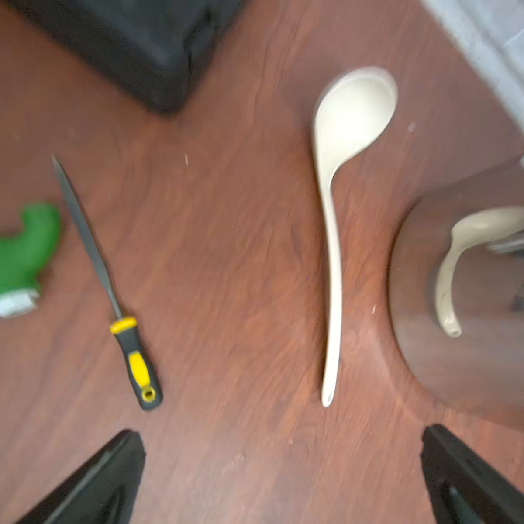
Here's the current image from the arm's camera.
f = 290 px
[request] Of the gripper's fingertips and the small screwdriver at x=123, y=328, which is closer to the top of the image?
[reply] The small screwdriver at x=123, y=328 is closer to the top edge than the gripper's fingertips.
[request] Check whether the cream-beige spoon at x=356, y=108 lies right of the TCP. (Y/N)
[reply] Y
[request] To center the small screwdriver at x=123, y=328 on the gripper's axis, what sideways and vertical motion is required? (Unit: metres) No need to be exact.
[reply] Shift 0.10 m left and 0.03 m down.
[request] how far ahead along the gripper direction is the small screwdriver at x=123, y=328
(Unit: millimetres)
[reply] Something like 89 mm.
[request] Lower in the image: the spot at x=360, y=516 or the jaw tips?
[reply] The spot at x=360, y=516 is lower in the image.
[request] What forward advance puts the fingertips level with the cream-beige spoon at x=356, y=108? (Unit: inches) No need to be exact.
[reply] Around 10 in to go.
